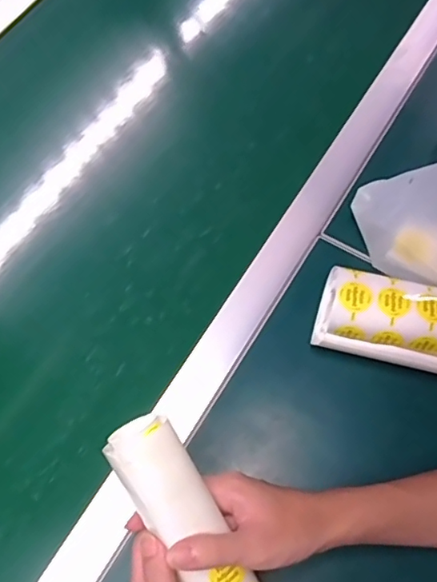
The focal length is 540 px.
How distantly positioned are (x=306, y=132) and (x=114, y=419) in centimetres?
36.3

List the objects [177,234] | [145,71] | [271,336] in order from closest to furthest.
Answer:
[271,336] → [177,234] → [145,71]

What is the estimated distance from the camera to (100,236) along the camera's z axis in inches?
22.00

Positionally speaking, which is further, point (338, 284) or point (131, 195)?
point (131, 195)

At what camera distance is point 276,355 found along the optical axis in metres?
0.477

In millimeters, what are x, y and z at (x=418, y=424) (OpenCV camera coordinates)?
(175, 116, 457)

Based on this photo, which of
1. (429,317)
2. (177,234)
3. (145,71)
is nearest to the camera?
(429,317)

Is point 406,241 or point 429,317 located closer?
point 429,317

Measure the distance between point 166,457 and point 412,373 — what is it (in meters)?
0.241

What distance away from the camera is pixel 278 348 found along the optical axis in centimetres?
47.9

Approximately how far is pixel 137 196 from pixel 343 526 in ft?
1.209

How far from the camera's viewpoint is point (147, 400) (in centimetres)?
48.7

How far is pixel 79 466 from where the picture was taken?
450 millimetres

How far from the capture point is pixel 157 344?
1.648 ft

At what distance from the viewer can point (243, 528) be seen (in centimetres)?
34.4

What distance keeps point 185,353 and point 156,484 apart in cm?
18.4

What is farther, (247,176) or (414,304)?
(247,176)

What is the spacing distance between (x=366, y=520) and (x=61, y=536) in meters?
0.241

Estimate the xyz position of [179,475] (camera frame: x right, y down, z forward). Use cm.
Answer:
(-2.5, 11.8, 34.0)

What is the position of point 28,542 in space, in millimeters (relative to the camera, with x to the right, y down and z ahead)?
(-147, 195, 412)

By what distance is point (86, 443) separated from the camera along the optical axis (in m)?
0.457

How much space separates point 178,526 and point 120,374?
0.587 ft

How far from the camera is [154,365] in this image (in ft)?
1.635
